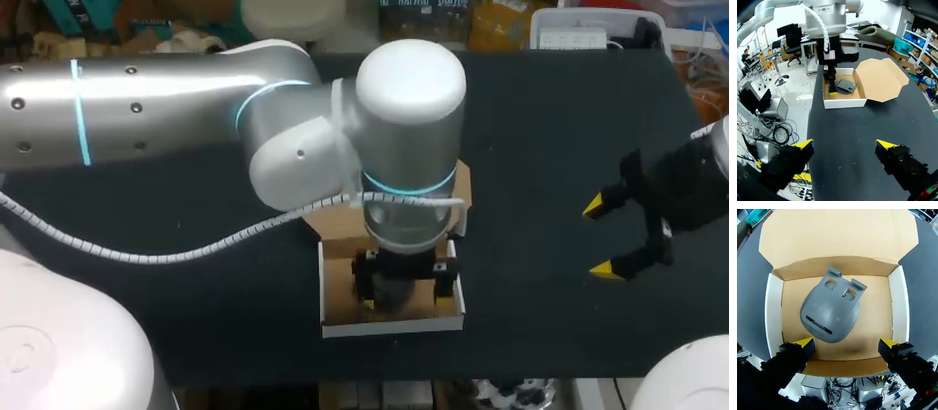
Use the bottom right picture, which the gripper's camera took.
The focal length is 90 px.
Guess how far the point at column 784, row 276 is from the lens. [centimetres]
12.6 cm
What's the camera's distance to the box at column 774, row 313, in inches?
4.8 in
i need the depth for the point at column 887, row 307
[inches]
4.9 in
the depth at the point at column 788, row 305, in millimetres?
136 mm
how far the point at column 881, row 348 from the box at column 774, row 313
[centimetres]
16.0 cm
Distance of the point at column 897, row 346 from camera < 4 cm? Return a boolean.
false
